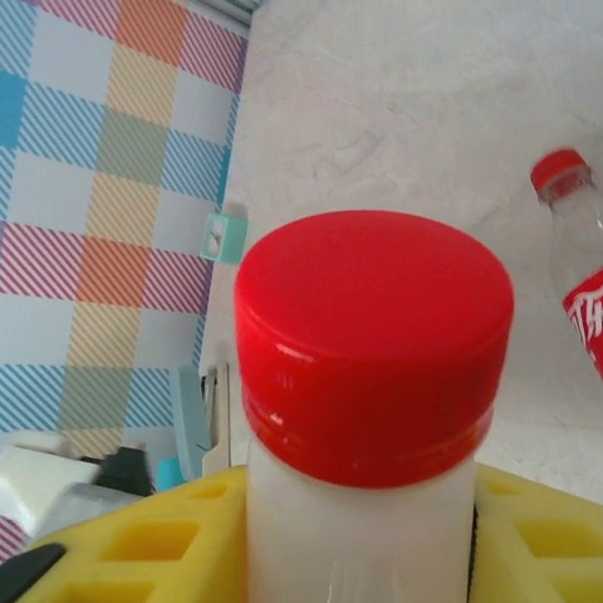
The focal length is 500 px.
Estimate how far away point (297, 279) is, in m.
0.064
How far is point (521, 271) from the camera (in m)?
0.333
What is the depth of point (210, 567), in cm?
6.1
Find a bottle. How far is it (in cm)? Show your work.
Location: (373, 314)
Edges: (244, 407), (491, 407)
Apparent size = 491 - 244 = 247 px
Actual size: about 3.2 cm
Depth = focal length * actual size / apparent size = 500 * 3.2 / 247 = 6.5 cm
